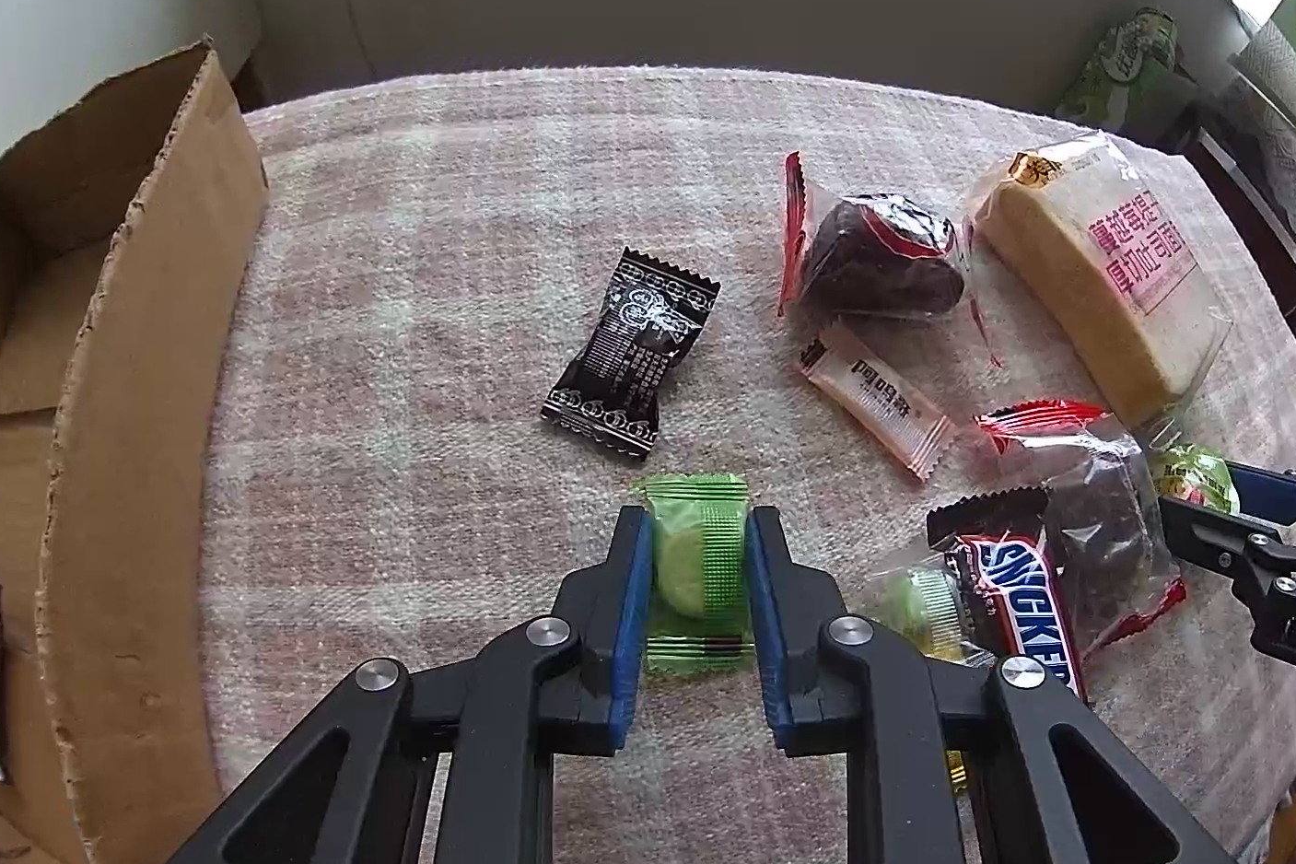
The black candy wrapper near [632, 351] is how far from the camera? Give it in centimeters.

13.6cm

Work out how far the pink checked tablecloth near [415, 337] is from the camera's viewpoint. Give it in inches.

5.4in

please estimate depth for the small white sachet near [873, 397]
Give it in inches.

5.8in

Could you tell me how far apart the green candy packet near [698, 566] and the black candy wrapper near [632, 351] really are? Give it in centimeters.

5.3cm

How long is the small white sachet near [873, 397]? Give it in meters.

0.048m

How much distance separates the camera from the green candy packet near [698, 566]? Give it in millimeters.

116mm

